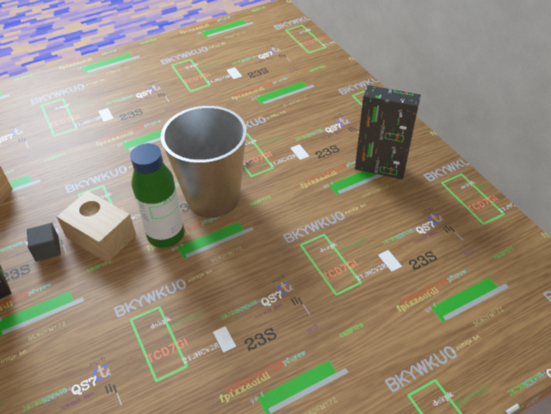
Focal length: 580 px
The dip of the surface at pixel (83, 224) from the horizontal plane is 0 degrees.
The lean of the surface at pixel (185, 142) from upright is 8 degrees.
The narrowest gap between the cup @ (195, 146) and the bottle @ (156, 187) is 0.9 cm.
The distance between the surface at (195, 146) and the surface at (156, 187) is 11.1 cm.
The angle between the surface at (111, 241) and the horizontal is 90 degrees.
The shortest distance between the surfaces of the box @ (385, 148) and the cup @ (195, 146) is 13.2 cm.
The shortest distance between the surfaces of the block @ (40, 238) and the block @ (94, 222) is 0.7 cm.
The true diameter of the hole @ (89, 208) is 2.3 cm.
